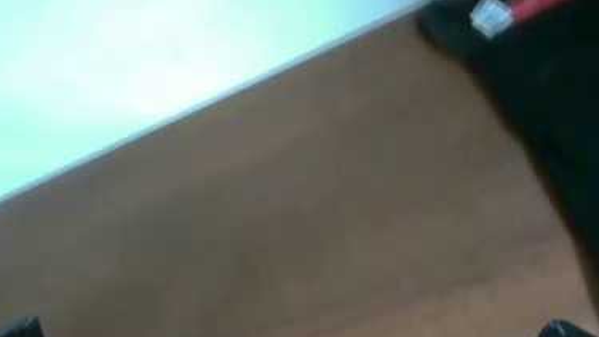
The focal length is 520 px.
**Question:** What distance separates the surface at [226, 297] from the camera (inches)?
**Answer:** I'd say 21.7 in.

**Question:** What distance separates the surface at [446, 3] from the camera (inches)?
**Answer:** I'd say 27.5 in.

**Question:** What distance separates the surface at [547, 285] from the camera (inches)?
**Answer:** I'd say 17.9 in.

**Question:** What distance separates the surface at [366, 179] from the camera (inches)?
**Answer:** I'd say 23.2 in.

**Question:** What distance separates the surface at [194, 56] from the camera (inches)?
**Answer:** I'd say 28.3 in.

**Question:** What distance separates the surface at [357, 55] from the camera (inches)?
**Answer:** I'd say 28.9 in.

